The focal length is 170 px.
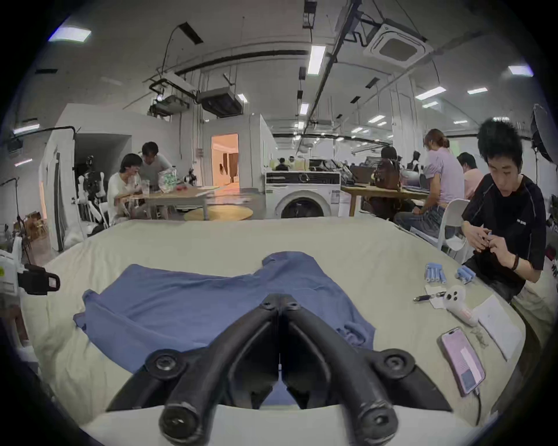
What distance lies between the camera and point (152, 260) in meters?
0.479

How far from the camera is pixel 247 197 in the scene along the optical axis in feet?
17.183

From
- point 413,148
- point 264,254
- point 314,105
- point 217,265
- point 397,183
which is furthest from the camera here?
point 314,105

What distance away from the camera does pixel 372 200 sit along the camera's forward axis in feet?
5.981

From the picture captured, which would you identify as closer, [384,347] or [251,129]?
[384,347]

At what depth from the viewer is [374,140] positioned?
637.2cm

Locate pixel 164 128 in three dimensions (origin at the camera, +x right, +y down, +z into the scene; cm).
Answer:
(-399.9, -332.5, 427.0)

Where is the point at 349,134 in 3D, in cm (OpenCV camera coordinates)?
(351.8, -440.7, 701.9)

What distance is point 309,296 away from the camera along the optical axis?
342 millimetres

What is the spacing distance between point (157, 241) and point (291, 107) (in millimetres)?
7825

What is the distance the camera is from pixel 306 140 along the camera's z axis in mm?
7117

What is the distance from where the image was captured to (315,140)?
7118mm

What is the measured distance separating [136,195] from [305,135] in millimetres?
7531

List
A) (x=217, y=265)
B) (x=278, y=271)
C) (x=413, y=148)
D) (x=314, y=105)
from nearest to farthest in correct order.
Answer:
1. (x=278, y=271)
2. (x=217, y=265)
3. (x=413, y=148)
4. (x=314, y=105)

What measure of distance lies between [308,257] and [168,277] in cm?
40.7

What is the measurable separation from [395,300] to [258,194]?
18.777 ft

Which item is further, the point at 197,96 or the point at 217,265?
the point at 197,96

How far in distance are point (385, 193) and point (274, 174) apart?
2.998 ft

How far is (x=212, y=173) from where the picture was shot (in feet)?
20.003

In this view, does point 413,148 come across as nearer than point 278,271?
No

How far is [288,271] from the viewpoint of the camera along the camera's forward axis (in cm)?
41.6

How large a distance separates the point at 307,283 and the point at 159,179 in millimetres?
1243

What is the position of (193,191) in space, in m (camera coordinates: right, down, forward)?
(-0.670, -0.252, 1.176)
